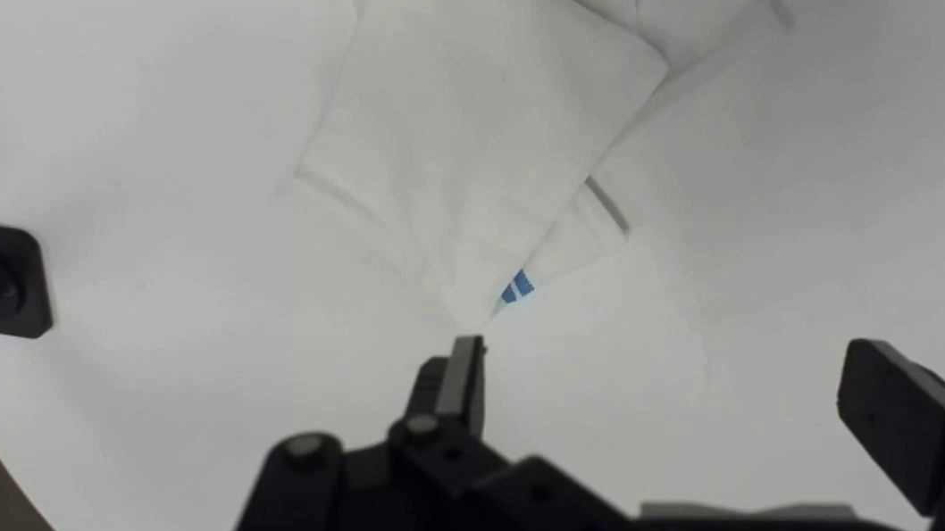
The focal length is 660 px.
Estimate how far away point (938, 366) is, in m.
0.433
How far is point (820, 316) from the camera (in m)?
0.419
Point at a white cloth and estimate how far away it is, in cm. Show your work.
Pixel: (494, 86)
Opposite edges: (353, 38), (572, 197)
Size in pixels = √((572 - 353)² + (197 - 38)²) = 271 px
True size ≈ 14.2 cm
Distance = focal length × true size / size in pixels = 660 × 14.2 / 271 = 34.6 cm
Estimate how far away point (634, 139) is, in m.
0.370
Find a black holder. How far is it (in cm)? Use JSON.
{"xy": [5, 282], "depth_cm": 42.2}
